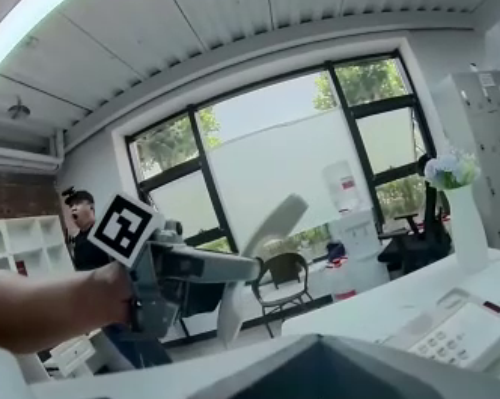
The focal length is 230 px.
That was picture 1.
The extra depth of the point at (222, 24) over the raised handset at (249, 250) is 174 centimetres.
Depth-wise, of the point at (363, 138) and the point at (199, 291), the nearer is the point at (199, 291).
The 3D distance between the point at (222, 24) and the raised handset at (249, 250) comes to 246 centimetres.
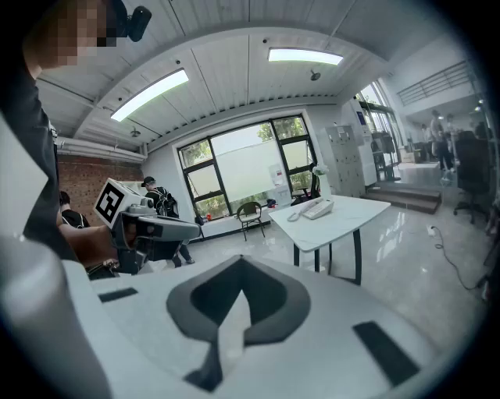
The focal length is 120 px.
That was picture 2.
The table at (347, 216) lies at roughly 56 centimetres from the camera.
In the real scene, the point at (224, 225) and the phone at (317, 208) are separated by 243 centimetres, point to point.
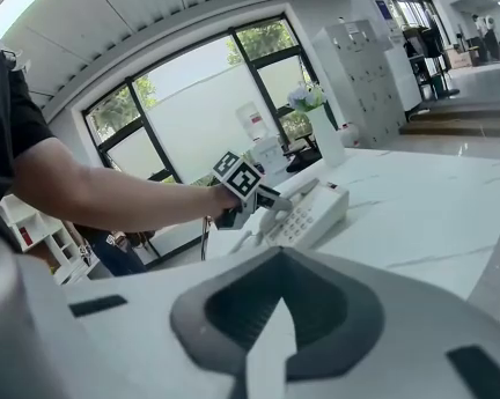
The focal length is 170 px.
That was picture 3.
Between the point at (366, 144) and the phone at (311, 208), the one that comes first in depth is the phone at (311, 208).
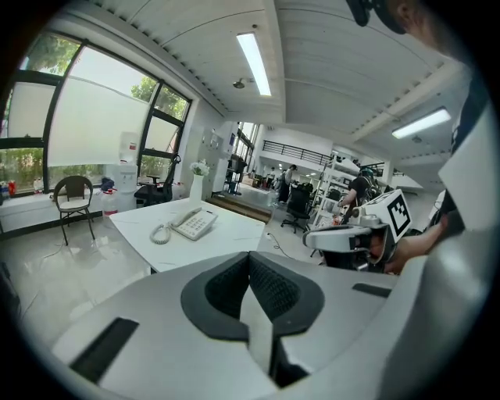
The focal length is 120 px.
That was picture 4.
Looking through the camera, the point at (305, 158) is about 423 centimetres away.
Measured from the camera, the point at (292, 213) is 276 centimetres away.
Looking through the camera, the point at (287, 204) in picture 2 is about 240 centimetres away.
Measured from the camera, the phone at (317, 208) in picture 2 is 73 centimetres away.
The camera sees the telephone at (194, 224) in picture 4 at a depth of 54 centimetres.
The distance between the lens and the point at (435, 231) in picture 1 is 127 centimetres.
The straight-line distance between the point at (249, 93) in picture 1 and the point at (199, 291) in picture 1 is 275 centimetres.
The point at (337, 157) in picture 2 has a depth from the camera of 216 centimetres.
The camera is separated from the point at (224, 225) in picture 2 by 285 centimetres.
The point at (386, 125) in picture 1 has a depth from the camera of 233 centimetres.
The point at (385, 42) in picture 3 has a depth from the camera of 172 centimetres.
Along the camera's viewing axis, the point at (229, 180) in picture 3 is 34 centimetres out.
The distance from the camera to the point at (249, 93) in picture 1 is 268 centimetres.
